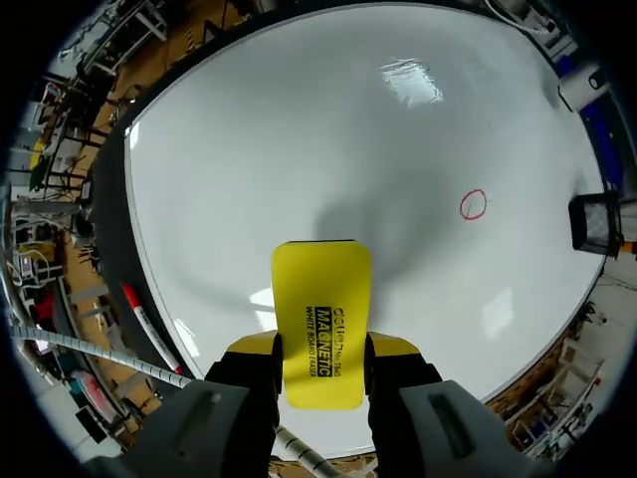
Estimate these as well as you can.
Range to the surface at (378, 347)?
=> That's 0.085 m.
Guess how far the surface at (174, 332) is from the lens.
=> Looks like 0.189 m.
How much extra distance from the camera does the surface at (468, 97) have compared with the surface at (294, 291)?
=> 0.052 m farther.
